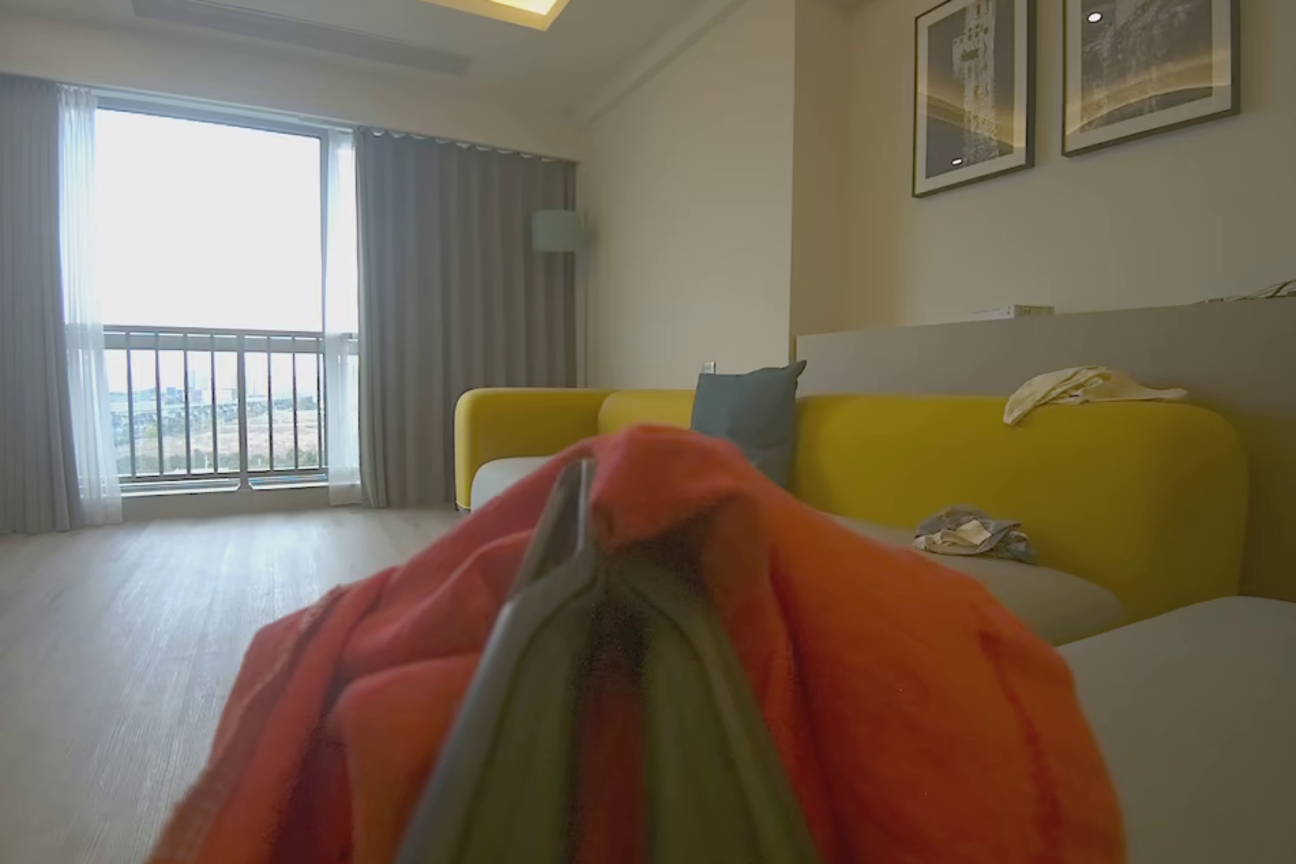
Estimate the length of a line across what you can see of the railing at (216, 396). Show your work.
Real size ≈ 79.0 cm
Endpoints: (213, 329), (220, 486)
Size in pixels = √((220 - 213)² + (486 - 329)²) = 157 px
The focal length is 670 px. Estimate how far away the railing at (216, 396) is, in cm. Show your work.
Distance = focal length × real size / size in pixels = 670 × 79.0 / 157 = 337.1 cm
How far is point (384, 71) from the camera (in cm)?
354.3
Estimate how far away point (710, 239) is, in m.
2.999
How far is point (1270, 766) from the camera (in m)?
0.532
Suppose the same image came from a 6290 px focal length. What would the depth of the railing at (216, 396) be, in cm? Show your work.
Distance = focal length × real size / size in pixels = 6290 × 79.0 / 157 = 3165.0 cm
